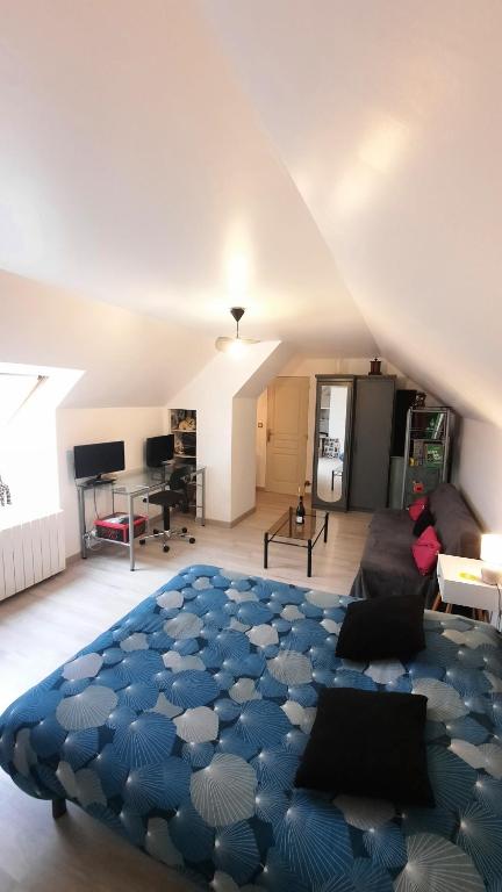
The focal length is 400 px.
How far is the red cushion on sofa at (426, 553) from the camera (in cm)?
313.3
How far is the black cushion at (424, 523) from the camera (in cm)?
372.6
